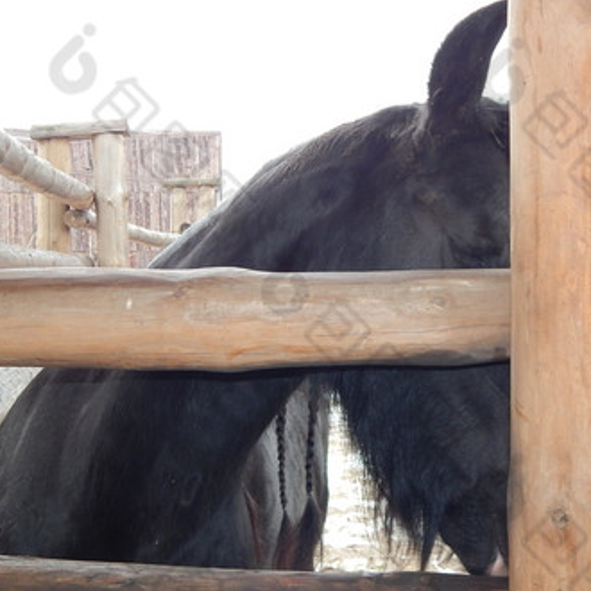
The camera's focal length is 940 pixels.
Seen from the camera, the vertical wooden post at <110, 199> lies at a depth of 138.9 inches.
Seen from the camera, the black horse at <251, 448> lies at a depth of 55.9 inches.
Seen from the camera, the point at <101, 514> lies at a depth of 55.6 inches.
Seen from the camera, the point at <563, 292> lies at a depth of 35.0 inches.
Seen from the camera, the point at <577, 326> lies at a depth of 34.9 inches.
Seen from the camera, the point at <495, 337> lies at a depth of 41.2 inches.
